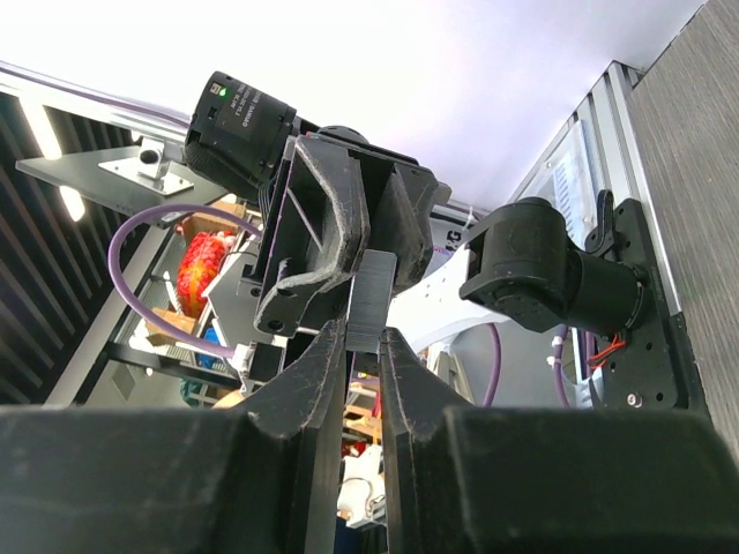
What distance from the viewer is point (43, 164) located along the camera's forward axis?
2.036 feet

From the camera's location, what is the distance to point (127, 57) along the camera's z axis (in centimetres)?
61.9

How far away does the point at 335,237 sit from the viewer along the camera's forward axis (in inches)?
5.76

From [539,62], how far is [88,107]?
2.105 feet

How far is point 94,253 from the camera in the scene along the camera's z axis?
3966mm

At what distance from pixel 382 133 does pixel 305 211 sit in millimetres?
506

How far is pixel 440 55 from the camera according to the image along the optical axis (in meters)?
0.550

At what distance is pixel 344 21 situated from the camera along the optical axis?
53.3 cm

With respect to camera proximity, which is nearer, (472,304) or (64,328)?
(472,304)

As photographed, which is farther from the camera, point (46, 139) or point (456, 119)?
point (46, 139)

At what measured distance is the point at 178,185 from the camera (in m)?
0.735

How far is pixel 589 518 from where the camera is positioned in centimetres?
3.0

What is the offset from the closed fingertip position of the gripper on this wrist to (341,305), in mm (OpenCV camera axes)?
(-13, -3, 84)

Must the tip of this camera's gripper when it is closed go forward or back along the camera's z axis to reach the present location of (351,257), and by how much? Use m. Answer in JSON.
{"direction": "back", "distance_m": 0.019}

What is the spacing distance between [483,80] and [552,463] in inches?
23.96

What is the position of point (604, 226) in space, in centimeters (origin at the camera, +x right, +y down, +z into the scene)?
(21.7, -4.6, 41.8)

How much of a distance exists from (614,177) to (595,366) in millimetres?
199

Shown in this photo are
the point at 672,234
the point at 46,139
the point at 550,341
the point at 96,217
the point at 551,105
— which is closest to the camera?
the point at 672,234

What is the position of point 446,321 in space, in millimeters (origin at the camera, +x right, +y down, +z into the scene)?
(69, 41, 418)

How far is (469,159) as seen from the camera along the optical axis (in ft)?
2.202

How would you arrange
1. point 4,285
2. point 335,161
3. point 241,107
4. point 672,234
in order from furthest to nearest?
point 4,285, point 672,234, point 241,107, point 335,161

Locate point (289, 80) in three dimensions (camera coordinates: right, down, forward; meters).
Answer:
(-0.112, -0.267, 0.612)

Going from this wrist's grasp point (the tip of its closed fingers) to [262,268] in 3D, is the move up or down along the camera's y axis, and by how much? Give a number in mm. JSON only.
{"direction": "up", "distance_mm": 22}

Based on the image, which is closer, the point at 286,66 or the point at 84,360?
the point at 286,66

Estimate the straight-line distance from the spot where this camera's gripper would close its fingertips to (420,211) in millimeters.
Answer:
44

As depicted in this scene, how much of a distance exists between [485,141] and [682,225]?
33.7cm

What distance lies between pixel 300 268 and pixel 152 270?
462.7 centimetres
